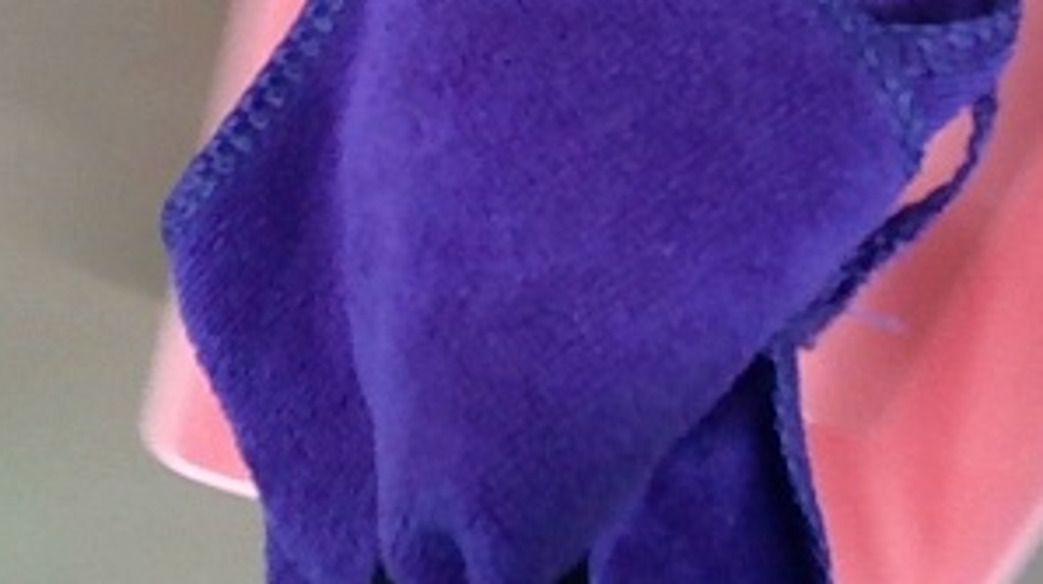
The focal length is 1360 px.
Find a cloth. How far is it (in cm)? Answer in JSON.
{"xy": [589, 124], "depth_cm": 14.4}
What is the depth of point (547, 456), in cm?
13.2
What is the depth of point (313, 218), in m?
0.163
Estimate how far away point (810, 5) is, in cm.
14.2
